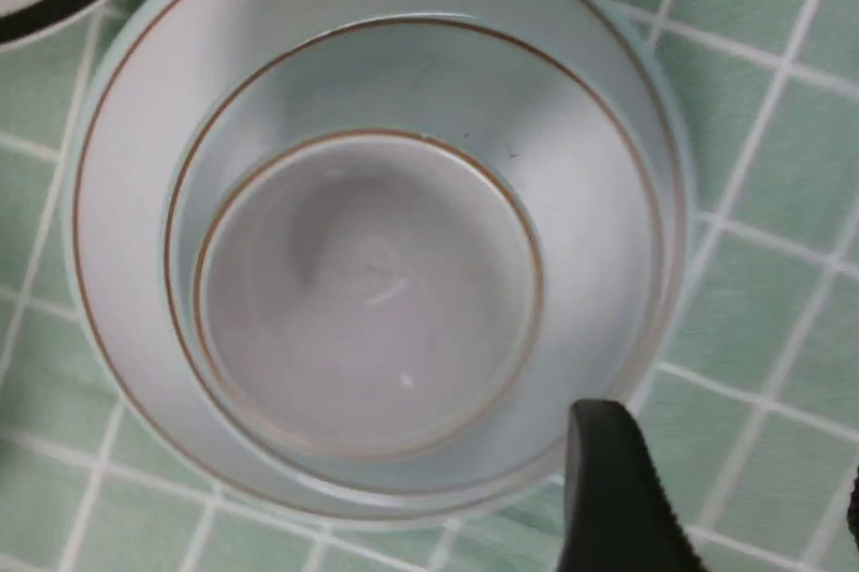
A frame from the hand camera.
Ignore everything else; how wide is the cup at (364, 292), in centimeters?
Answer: 10 cm
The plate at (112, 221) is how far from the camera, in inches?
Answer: 9 in
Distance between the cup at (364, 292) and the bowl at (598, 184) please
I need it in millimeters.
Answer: 76 mm
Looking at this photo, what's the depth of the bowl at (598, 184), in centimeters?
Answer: 23 cm
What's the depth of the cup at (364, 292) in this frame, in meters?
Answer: 0.24 m
